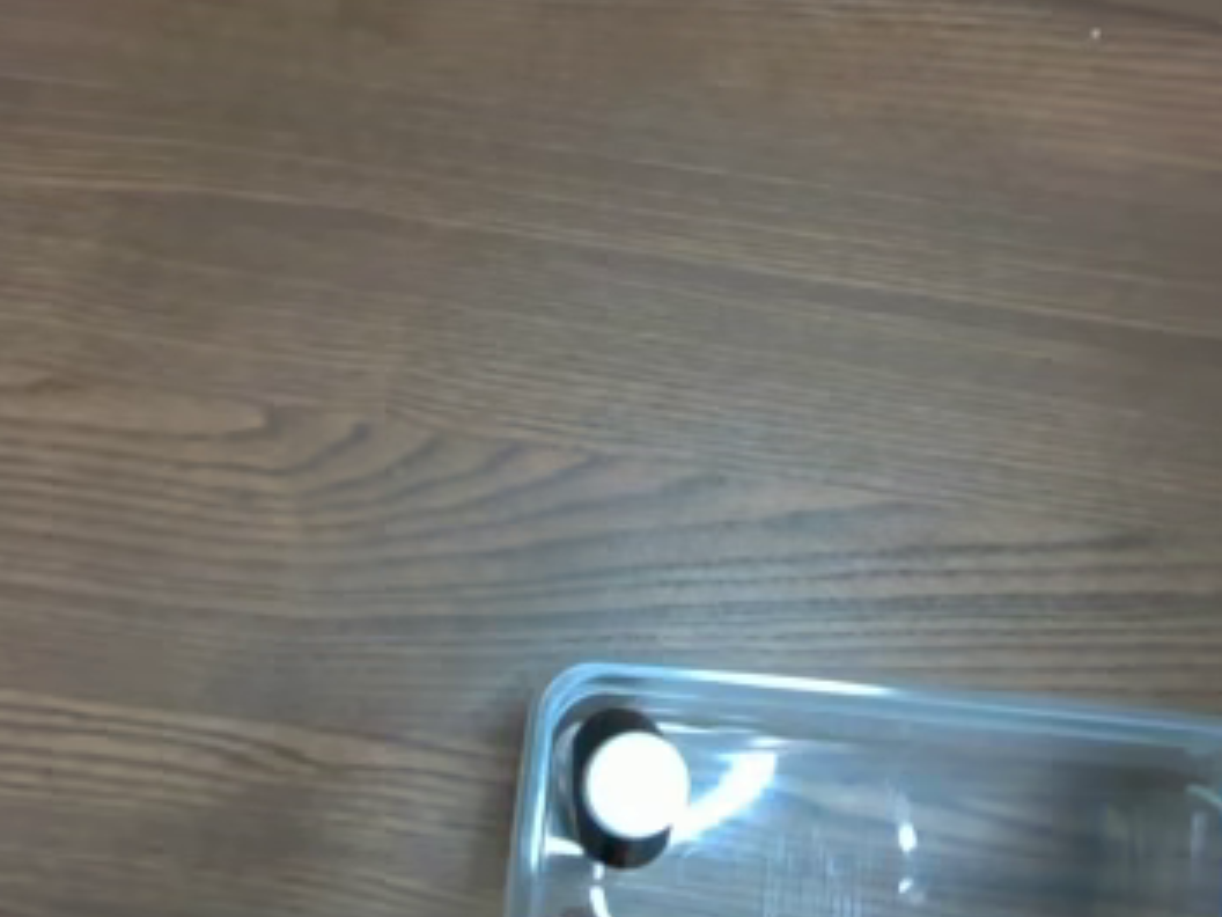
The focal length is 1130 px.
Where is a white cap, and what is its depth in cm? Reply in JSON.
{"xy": [633, 797], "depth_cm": 32.1}
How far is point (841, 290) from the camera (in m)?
0.488
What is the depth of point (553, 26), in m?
0.494
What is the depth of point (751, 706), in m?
0.449
